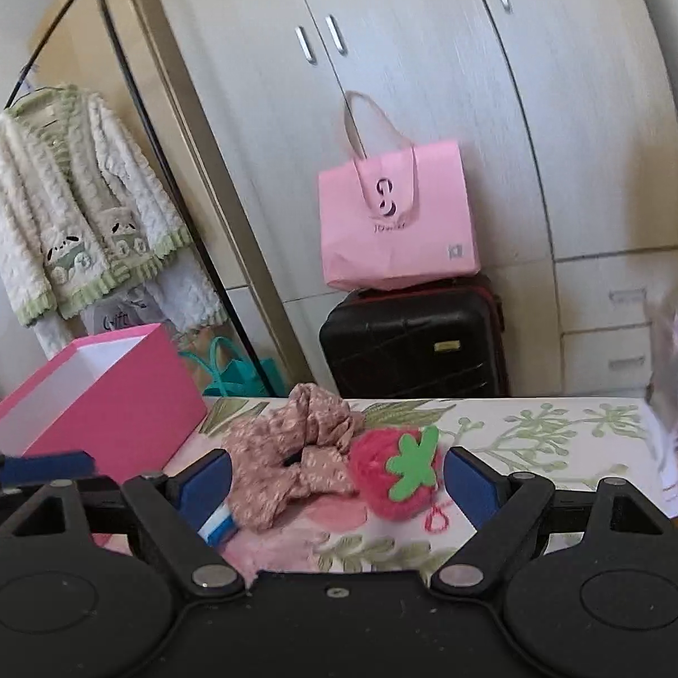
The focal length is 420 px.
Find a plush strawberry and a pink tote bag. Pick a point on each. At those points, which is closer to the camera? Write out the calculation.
Plush strawberry: pixel (393, 463), depth ≈ 23.5 cm
Pink tote bag: pixel (396, 223), depth ≈ 77.0 cm
Compare the depths: 23.5 < 77.0
Closer: plush strawberry
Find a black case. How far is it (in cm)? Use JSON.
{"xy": [431, 339], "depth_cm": 76.5}
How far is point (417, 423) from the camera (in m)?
0.315
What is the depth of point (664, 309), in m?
0.739
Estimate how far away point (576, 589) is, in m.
0.045
